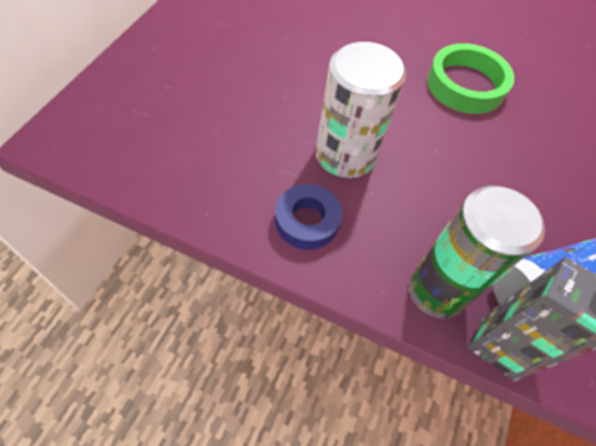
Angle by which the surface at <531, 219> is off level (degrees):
0
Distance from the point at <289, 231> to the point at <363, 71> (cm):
15
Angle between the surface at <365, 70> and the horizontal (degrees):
0
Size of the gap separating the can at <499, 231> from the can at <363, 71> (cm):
11
